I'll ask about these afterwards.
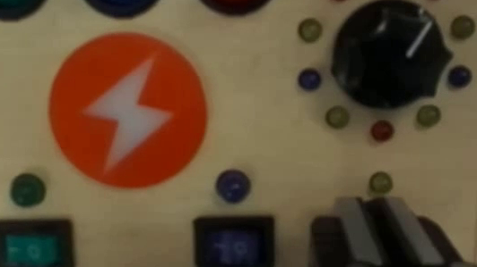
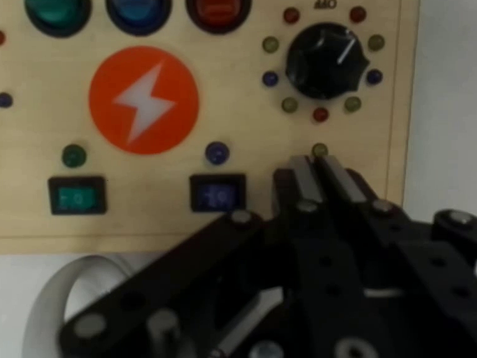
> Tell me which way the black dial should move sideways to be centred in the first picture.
Left.
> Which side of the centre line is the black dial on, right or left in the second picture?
Right.
